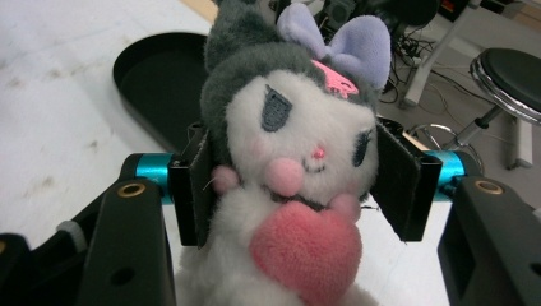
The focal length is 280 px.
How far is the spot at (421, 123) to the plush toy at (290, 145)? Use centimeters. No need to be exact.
Approx. 149 centimeters
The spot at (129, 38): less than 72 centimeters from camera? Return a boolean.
True
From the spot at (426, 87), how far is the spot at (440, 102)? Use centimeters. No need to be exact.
Approx. 12 centimeters
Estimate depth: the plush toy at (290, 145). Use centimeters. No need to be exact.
Approx. 9 centimeters
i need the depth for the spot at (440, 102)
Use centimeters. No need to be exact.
Approx. 150 centimeters
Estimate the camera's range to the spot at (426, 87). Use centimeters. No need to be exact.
Approx. 156 centimeters
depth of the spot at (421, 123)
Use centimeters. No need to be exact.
Approx. 137 centimeters
